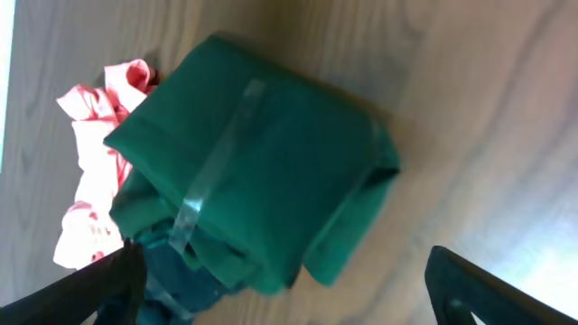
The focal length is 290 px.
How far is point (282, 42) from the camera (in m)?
0.212
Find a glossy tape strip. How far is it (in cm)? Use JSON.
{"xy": [212, 162], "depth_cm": 17.4}
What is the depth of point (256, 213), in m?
0.164
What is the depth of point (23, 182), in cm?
42.6
